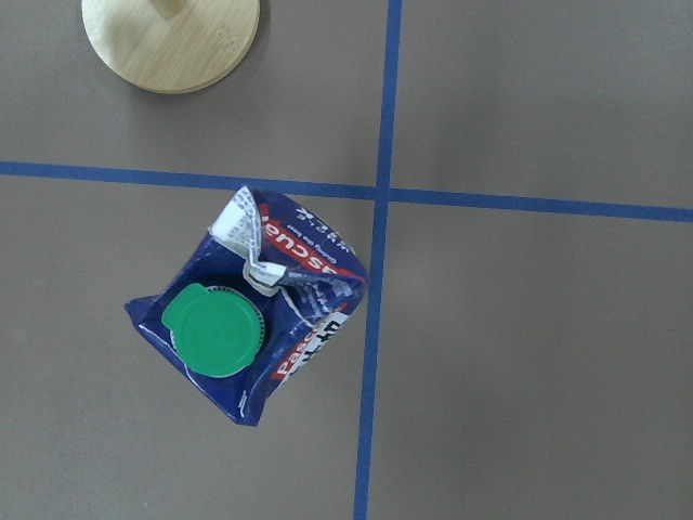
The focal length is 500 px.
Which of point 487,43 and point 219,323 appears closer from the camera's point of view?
point 219,323

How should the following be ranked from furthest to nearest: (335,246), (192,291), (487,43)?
(487,43) > (335,246) > (192,291)

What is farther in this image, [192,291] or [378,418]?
[378,418]

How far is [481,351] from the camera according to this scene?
381 millimetres

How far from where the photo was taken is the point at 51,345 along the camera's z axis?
38.0 cm

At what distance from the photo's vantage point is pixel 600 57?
0.38 m

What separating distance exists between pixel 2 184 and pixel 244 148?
0.18 meters

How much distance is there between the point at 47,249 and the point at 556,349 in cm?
39.2

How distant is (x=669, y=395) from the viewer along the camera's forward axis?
38.2 cm

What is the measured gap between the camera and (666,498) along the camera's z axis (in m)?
0.38

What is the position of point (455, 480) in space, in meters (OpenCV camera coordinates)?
(0.083, 0.166, 0.383)

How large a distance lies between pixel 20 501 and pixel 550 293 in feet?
1.43

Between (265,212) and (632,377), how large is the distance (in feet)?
1.06

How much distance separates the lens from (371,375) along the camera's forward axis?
1.251 feet

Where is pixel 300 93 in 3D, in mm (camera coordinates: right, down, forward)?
(-35, -126, 377)

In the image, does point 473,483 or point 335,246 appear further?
point 473,483

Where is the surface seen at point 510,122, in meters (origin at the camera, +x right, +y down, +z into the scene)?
(0.123, -0.105, 0.378)

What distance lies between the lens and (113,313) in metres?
0.38

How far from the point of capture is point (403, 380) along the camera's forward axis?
15.02 inches

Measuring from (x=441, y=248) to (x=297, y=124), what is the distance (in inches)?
5.64

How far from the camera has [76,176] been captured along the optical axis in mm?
378

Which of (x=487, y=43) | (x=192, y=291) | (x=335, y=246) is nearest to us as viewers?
(x=192, y=291)

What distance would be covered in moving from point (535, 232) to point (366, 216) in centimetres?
12.8
